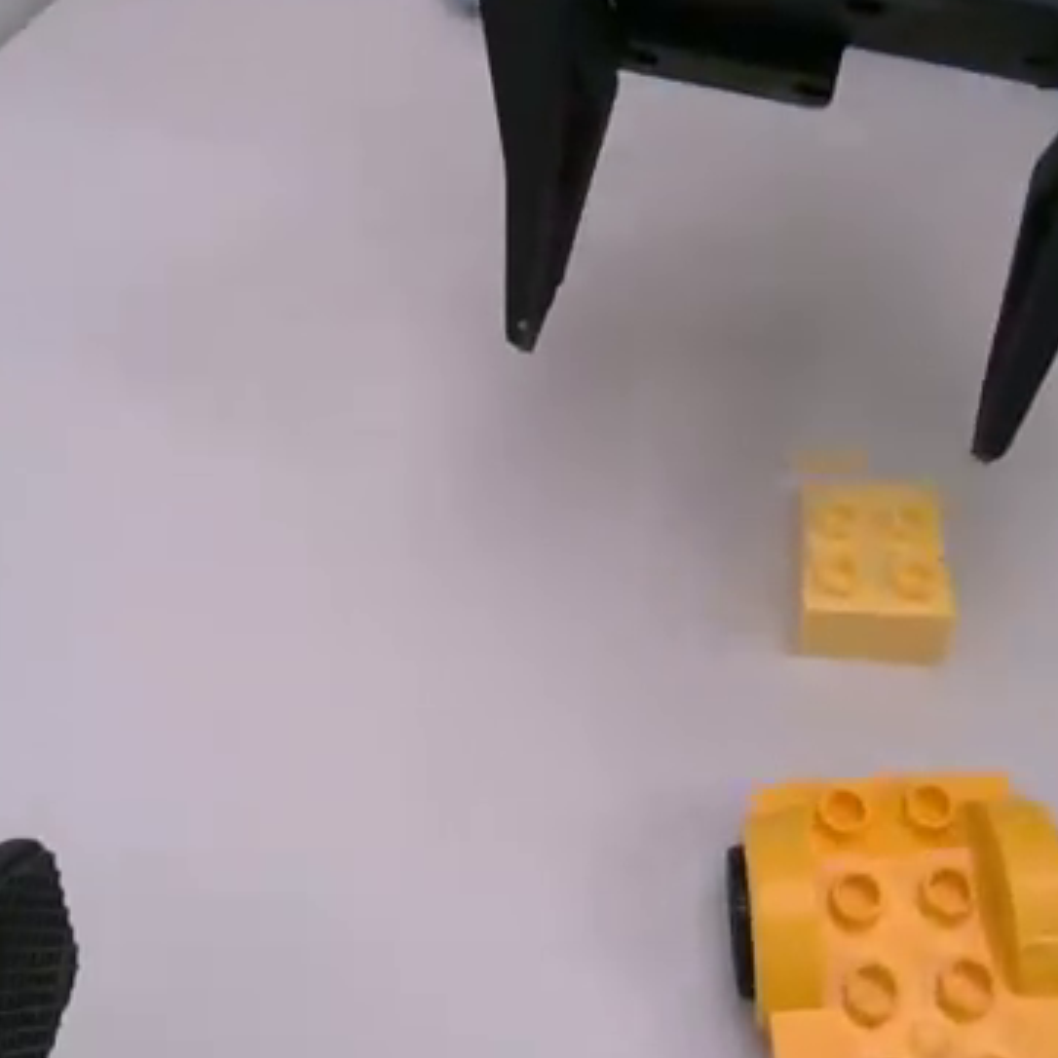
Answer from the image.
Would the gripper, opening to 0.01 meters, be wide enough for the block seen at column 875, row 577? Answer yes or no. -> No
In the photo, compared with the block seen at column 875, row 577, is the black wheel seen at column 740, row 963 down or up? -> Down
For horizontal centring in the photo, must the black wheel travel left or right? -> Left
